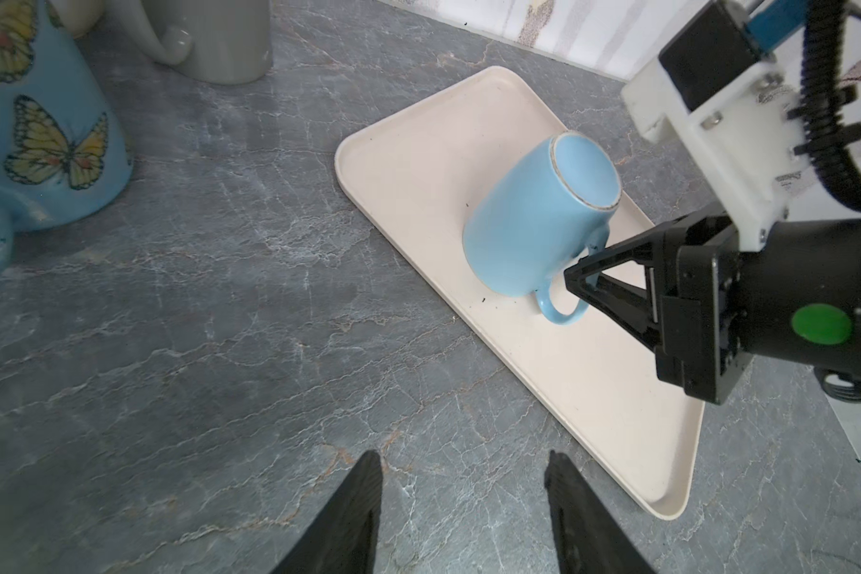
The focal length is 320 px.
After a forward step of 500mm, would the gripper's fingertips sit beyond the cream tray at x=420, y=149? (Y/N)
Y
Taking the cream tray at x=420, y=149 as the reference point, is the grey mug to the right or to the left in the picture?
left
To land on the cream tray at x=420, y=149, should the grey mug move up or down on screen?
down
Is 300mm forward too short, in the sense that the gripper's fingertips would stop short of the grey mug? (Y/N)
N
